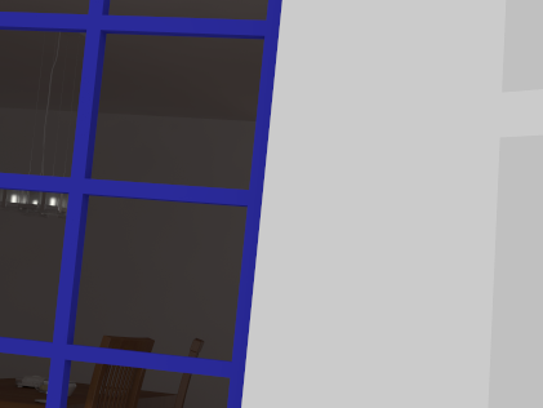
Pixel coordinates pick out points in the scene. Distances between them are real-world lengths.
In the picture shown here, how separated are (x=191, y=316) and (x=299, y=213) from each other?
5664mm

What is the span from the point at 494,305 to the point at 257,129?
59 centimetres

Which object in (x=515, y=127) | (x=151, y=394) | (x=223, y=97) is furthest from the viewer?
(x=223, y=97)

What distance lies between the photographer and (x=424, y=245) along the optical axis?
2.05 meters

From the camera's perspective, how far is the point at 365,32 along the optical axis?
213 cm

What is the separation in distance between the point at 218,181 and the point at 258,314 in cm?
567

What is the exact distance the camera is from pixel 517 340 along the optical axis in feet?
6.49

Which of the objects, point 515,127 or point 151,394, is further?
point 151,394

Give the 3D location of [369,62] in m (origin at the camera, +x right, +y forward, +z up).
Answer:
(0.18, 2.12, 0.26)

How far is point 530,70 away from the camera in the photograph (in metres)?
2.03

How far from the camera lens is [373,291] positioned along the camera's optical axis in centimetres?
207

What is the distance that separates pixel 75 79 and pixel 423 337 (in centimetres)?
524

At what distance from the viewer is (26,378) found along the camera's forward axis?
571cm

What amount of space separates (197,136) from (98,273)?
3.82ft

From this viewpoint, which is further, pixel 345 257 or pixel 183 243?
pixel 183 243

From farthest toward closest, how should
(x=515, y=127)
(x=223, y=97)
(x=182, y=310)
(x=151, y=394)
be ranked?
1. (x=182, y=310)
2. (x=223, y=97)
3. (x=151, y=394)
4. (x=515, y=127)

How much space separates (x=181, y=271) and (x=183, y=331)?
401mm

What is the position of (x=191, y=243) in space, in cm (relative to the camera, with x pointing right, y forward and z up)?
(-54, 777, -27)

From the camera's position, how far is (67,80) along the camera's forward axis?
23.1 feet

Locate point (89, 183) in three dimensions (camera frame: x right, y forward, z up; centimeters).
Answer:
(-37, 236, 4)

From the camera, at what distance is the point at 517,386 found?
6.45ft

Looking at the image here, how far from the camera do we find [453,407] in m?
2.00

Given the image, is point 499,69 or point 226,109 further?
point 226,109
